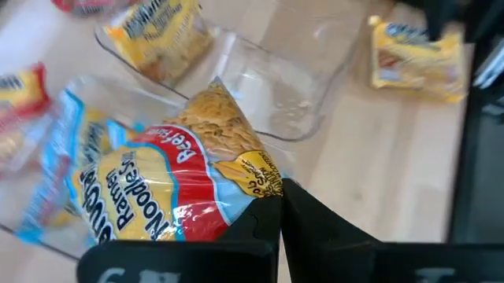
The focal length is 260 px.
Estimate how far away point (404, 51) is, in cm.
36.9
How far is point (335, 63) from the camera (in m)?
0.396
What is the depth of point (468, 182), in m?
0.354
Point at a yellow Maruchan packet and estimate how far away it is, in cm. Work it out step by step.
Pixel: (417, 64)
Edges: (372, 51), (463, 69)
Size in the image = sqrt((463 - 372)^2 + (69 - 51)^2) = 93 px
Physical size ≈ 13.8 cm
Depth = focal length * physical size / size in the image = 260 * 13.8 / 93 = 38.6 cm
